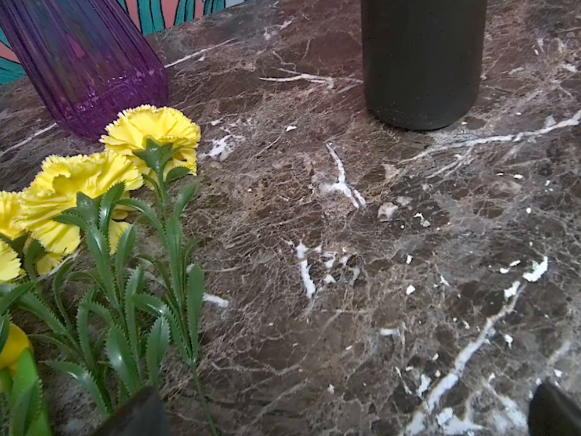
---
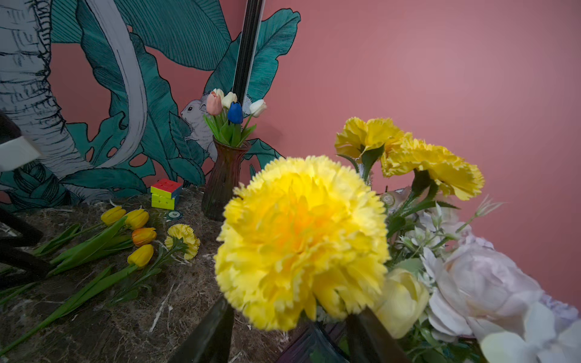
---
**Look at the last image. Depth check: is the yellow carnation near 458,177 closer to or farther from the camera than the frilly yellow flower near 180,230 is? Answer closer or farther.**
closer

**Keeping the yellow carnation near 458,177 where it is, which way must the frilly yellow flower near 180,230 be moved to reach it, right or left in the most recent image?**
right

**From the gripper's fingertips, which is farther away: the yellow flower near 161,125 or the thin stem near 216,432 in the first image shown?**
the yellow flower

